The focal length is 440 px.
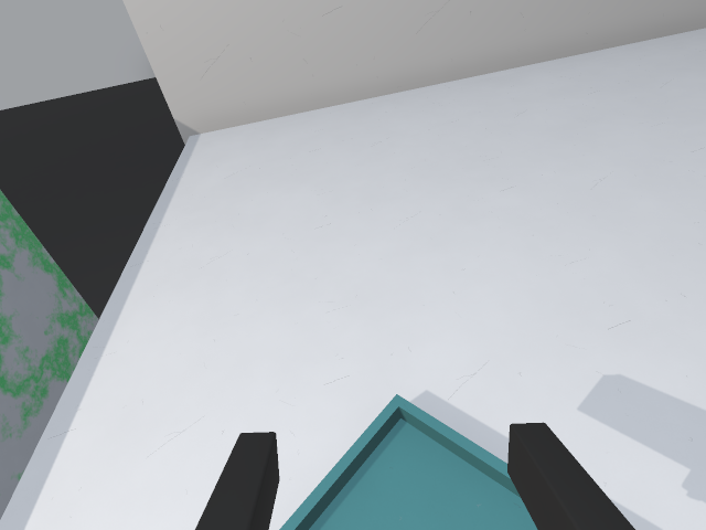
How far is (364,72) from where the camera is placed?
63.4 cm

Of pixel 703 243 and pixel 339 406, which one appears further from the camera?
pixel 703 243

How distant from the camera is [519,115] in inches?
20.55

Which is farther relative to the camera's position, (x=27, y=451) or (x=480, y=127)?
(x=27, y=451)

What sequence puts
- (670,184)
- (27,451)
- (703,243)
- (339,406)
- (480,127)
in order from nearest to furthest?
(339,406)
(703,243)
(670,184)
(480,127)
(27,451)

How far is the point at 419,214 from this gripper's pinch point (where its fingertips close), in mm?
296

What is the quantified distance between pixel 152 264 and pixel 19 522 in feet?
0.724

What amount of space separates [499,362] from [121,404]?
23.9 cm

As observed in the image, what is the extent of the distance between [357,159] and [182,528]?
0.391 meters

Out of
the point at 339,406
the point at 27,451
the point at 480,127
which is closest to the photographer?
the point at 339,406

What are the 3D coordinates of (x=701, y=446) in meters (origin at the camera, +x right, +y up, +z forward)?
(0.163, -0.085, 0.205)

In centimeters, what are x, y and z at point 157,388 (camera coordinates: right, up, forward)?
(-12.9, -8.1, 28.9)

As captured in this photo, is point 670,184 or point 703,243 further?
point 670,184

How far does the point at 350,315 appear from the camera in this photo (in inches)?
12.24

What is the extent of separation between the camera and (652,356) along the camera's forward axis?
24.6 cm

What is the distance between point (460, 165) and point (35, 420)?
73.2 cm

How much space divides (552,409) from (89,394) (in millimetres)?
289

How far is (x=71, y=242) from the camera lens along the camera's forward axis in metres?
1.877

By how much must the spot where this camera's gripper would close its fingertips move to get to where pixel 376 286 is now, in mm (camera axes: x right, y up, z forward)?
(7, 35, 211)

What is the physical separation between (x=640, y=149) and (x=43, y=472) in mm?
532

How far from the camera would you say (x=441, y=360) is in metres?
0.268

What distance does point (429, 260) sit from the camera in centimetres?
34.3

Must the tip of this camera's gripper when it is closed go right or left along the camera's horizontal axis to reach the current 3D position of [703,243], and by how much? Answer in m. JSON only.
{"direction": "right", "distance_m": 0.234}

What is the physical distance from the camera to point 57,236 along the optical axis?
6.357 ft

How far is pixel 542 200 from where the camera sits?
1.245ft

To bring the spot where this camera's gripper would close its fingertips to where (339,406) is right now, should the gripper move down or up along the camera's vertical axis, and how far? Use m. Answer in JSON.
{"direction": "down", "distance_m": 0.031}

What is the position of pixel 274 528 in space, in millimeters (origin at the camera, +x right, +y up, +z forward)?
(-38, -125, 209)
